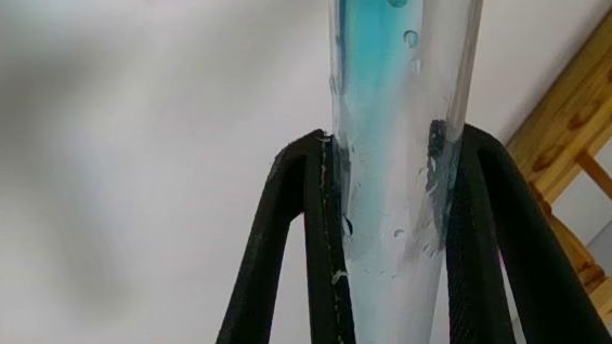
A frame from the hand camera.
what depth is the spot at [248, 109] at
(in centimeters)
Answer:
About 23.1 cm.
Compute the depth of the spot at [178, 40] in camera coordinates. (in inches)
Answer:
I'd estimate 7.6 in.
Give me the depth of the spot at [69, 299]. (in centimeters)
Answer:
25.9 cm, roughly.
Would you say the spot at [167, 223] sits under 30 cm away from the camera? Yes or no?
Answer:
yes
